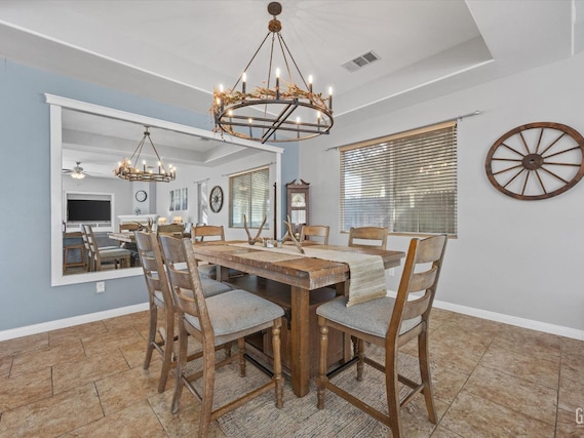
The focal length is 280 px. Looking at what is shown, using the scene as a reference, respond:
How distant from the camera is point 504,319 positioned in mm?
2832

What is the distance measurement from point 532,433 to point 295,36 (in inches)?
130

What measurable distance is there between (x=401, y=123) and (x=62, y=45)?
11.6ft

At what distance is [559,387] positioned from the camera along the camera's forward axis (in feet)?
5.77

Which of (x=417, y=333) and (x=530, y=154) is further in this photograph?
(x=530, y=154)

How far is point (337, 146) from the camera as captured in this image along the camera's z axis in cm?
425

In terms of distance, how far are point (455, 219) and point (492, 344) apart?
53.8 inches

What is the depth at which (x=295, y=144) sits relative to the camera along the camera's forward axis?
15.6 feet

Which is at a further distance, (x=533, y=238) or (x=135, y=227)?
(x=135, y=227)

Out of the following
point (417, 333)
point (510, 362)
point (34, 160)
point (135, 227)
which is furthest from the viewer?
point (135, 227)

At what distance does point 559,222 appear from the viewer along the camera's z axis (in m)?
2.57

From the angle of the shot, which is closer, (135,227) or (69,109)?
(69,109)

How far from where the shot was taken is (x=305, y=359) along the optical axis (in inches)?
64.2

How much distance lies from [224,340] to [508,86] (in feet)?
11.4

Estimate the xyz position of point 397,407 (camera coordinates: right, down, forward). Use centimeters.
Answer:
(47, 85, 124)

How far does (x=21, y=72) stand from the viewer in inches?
95.9

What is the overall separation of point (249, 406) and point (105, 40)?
316 centimetres

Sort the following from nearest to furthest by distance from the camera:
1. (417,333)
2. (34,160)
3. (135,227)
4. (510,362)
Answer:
1. (417,333)
2. (510,362)
3. (34,160)
4. (135,227)

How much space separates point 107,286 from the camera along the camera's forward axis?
2890 mm

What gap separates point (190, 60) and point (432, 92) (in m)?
2.72

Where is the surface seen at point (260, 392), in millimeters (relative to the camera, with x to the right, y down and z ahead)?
(-167, 907, 1439)

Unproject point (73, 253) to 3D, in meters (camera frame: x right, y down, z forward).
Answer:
(-2.17, 0.35, 2.70)

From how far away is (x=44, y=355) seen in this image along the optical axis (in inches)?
82.6
